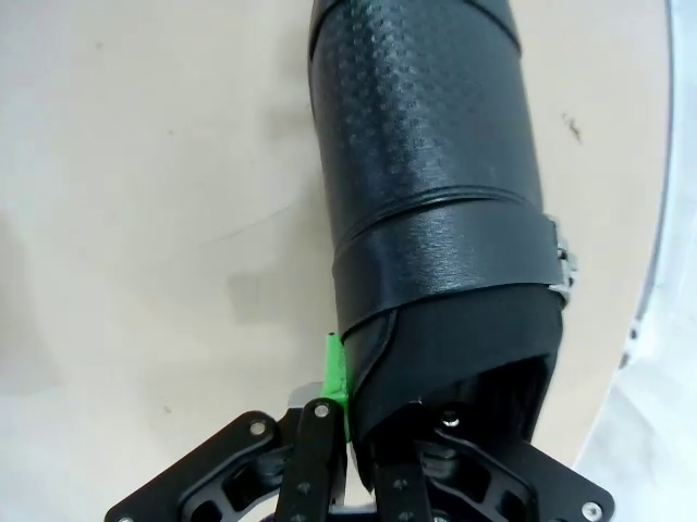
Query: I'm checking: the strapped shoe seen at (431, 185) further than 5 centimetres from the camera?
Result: Yep
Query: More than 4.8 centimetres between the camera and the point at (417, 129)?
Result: Yep
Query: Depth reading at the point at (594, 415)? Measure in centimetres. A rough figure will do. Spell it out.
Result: Twenty-four centimetres
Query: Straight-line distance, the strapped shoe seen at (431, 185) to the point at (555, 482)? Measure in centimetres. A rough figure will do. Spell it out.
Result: Eight centimetres
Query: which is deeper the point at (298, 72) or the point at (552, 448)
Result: The point at (552, 448)
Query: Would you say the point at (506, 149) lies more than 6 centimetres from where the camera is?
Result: Yep
